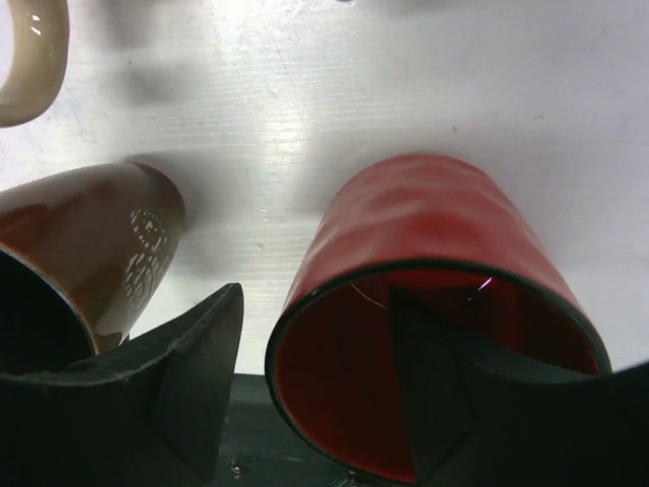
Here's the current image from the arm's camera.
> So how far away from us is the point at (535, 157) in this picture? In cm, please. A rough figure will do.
15 cm
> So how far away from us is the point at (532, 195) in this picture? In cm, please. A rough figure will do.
16 cm
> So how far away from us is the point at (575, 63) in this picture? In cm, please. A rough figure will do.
13 cm
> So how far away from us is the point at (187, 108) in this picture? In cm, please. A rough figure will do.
16 cm
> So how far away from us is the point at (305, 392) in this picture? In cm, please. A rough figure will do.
13 cm
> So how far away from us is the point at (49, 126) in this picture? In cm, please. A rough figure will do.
18 cm
